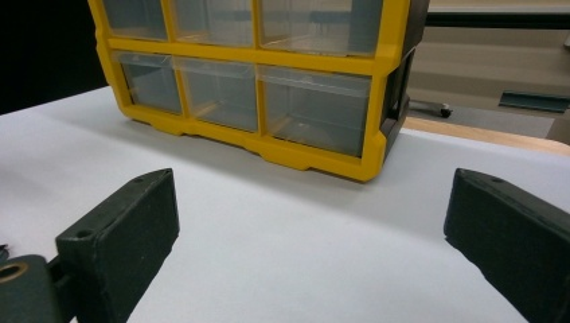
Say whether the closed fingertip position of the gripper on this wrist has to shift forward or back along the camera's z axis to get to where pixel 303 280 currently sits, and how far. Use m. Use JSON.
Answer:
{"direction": "forward", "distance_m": 0.085}

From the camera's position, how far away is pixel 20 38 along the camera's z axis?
951 mm

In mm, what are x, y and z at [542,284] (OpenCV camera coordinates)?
(56, 27, 63)

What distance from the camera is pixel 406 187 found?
0.933ft

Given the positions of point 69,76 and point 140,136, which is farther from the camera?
point 69,76

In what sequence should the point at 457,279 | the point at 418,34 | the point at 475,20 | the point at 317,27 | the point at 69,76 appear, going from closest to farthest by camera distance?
the point at 457,279 < the point at 317,27 < the point at 418,34 < the point at 475,20 < the point at 69,76

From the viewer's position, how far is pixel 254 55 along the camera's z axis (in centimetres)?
28.6

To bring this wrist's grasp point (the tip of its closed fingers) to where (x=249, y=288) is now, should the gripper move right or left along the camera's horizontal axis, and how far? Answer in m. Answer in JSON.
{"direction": "left", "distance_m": 0.032}

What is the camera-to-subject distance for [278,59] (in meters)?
0.275

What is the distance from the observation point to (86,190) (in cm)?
29.4

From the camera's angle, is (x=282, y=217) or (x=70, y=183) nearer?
(x=282, y=217)

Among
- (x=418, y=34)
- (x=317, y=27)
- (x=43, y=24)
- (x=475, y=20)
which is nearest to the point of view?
(x=317, y=27)

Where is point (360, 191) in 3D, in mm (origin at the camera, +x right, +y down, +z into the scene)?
(74, 28, 280)

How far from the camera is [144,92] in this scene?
41.4 cm

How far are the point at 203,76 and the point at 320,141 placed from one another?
160 millimetres

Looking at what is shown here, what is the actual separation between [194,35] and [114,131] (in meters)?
0.198

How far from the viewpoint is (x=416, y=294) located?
0.186 metres

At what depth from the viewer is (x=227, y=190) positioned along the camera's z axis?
28.8cm

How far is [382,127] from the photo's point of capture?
277 mm

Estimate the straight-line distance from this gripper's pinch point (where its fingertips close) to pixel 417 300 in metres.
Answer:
0.129

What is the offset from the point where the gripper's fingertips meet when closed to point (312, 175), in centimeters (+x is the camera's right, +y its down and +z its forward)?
(2.1, 0.6, 19.3)

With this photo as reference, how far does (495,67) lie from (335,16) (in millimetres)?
1254

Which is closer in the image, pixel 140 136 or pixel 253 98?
pixel 253 98

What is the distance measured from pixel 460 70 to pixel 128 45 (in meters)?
1.299

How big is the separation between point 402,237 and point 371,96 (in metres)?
0.117

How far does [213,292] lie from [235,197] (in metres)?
0.102

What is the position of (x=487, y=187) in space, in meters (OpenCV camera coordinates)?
(0.053, 0.007, 0.076)
